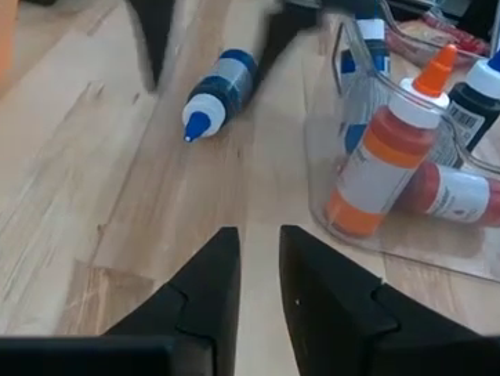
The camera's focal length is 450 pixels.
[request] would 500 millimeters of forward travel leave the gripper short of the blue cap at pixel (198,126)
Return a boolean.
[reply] false
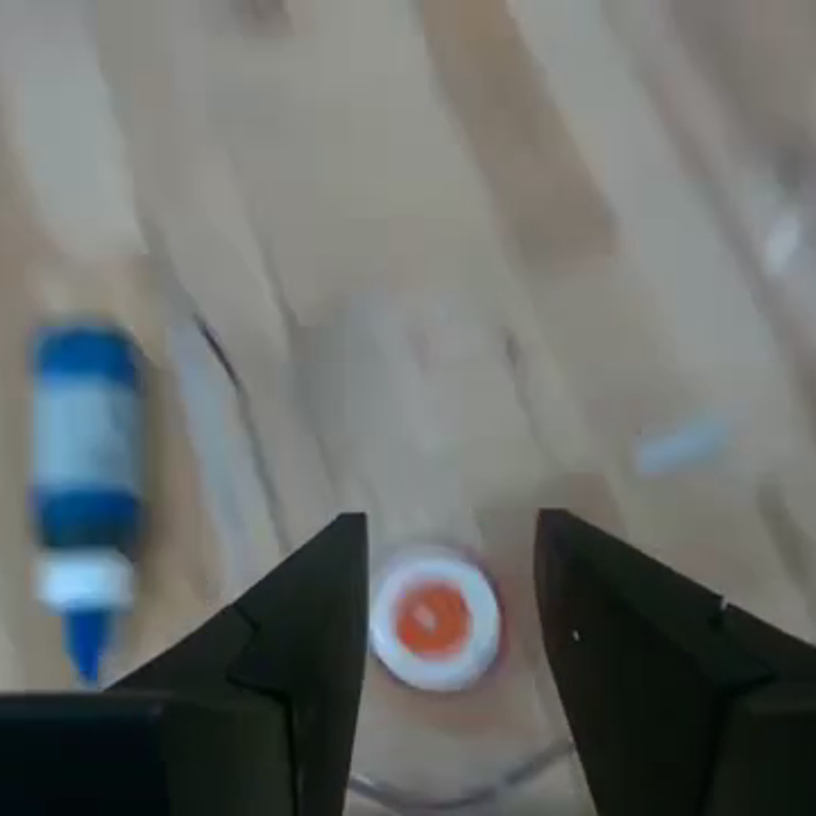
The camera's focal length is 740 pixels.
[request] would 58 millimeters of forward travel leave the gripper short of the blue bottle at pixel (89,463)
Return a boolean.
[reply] true
